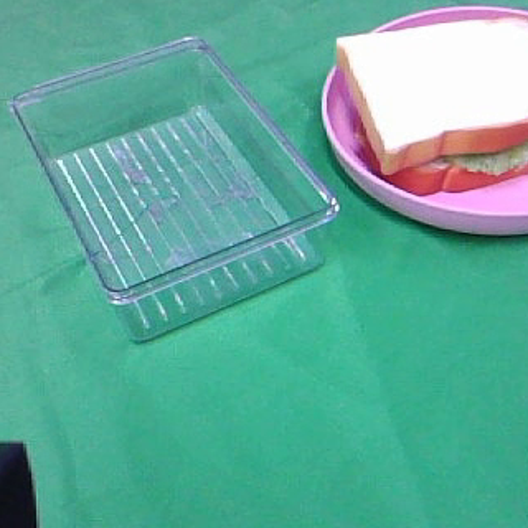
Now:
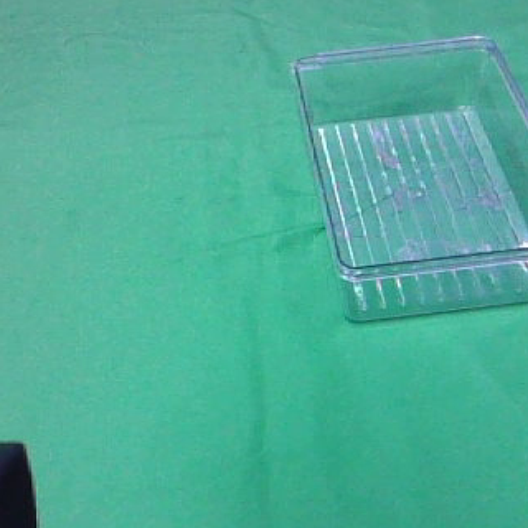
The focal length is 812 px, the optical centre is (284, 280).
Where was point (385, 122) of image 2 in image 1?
[123, 139]
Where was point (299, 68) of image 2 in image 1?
[18, 105]
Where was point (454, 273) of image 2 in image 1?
[224, 267]
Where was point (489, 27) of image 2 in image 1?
[199, 26]
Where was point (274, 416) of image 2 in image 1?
[82, 461]
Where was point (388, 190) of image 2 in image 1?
[142, 205]
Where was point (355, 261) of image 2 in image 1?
[126, 282]
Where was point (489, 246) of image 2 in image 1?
[250, 233]
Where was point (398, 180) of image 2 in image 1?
[150, 193]
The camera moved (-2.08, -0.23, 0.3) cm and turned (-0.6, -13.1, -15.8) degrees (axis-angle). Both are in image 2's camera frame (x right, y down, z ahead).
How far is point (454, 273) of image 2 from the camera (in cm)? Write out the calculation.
Same point in image 1: (224, 267)
Lens distortion: small
Corrected for the turn = (224, 267) rotated by (0.6, 13.1, 15.8) degrees = (416, 268)
Parallax in x = 416 - 454 = -38 px
Pixels from centre = 416 - 284 = 132 px
Depth = (focal length × move right - pixels from centre × move ahead) / parallax = (812 × (-2.08) - 132 × 0.3) / (-38) = (-1688.96 - 39.6) / (-38) = -1728.56 / (-38) = 45.5 cm
